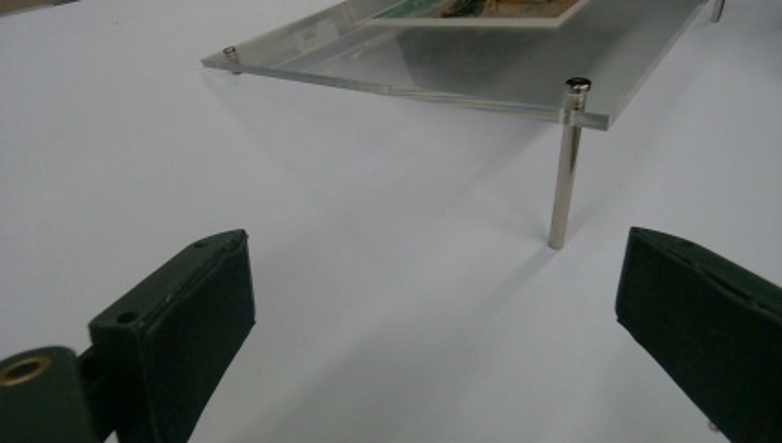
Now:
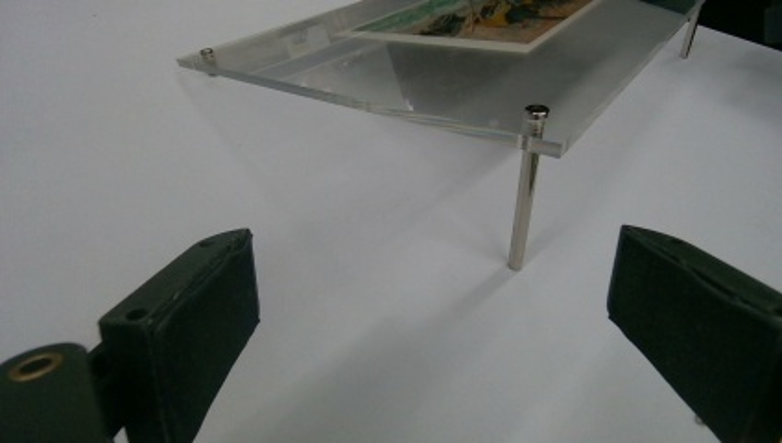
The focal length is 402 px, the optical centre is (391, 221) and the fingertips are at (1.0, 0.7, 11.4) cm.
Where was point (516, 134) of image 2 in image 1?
[558, 109]
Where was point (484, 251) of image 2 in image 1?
[523, 232]
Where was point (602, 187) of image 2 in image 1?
[640, 160]
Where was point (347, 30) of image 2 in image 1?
[367, 18]
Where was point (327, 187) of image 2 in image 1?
[360, 176]
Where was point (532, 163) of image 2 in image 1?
[573, 137]
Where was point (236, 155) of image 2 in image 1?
[268, 150]
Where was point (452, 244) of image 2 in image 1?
[490, 226]
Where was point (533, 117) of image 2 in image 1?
[575, 90]
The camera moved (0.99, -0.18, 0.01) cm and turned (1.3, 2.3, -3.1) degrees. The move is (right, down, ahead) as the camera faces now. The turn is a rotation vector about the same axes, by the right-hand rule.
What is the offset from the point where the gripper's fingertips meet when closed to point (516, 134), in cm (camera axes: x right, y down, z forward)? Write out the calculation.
Same point in image 1: (558, 109)
Lens distortion: small
With the camera's turn undone = (558, 109) rotated by (-1.3, -2.3, 3.1) degrees = (544, 129)
Parallax in x = 544 - 516 = 28 px
Pixels from centre = 544 - 391 = 153 px
Depth = (focal length * move right - pixels from centre * move ahead) / parallax = (402 * 0.99 - 153 * 0.01) / 28 = (397.98 - 1.53) / 28 = 396.45 / 28 = 14.2 cm
Right of the camera = (x - centre x) * depth / focal length = (516 - 391) * 14.2 / 402 = 4.4 cm
Down from the camera = (y - centre y) * depth / focal length = (134 - 221) * 14.2 / 402 = -3.1 cm
Offset = (right, down, depth) - fingertips = (4.4, -3.1, 14.2) - (1.0, 0.7, 11.4) = (3.4, -3.8, 2.8) cm
Between the fingers? no
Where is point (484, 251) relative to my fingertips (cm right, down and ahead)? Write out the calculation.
Same point in image 1: (523, 232)
Lens distortion: small, but the shift is too small to rely on once the turn is undone
Estimated depth ≈ 17.5 cm
Right of the camera = (x - centre x) * depth / focal length = (484 - 391) * 17.5 / 402 = 4.0 cm
Down from the camera = (y - centre y) * depth / focal length = (251 - 221) * 17.5 / 402 = 1.3 cm
Offset = (right, down, depth) - fingertips = (4.0, 1.3, 17.5) - (1.0, 0.7, 11.4) = (3.0, 0.6, 6.1) cm
Between the fingers? no
